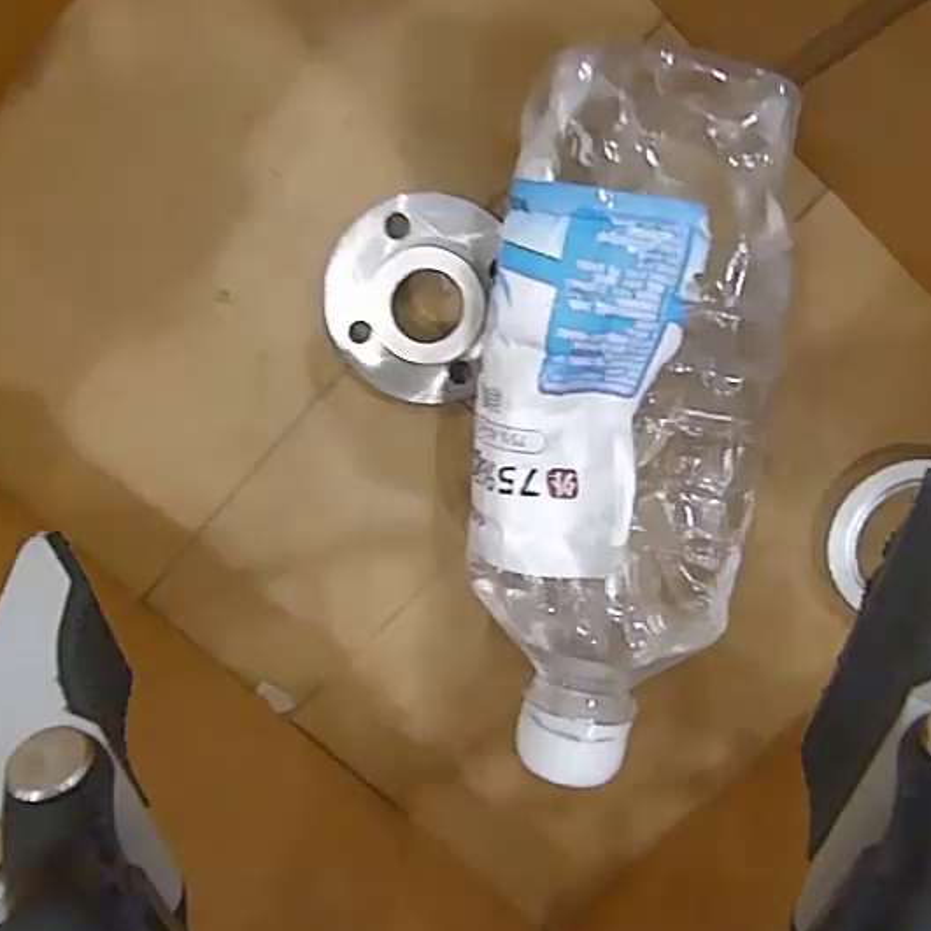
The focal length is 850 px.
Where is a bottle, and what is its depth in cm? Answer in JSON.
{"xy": [639, 295], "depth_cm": 18.8}
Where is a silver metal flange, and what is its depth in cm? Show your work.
Position in the image: (404, 283)
Edges: (389, 395), (421, 194)
Apparent span = sqrt((421 - 389)**2 + (395 - 194)**2) = 204 px
Physical span ~ 5.6 cm
Depth = focal length * physical span / apparent span = 850 * 5.6 / 204 = 23.3 cm
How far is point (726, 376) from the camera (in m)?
0.213
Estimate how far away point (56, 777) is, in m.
0.077
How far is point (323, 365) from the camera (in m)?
0.243
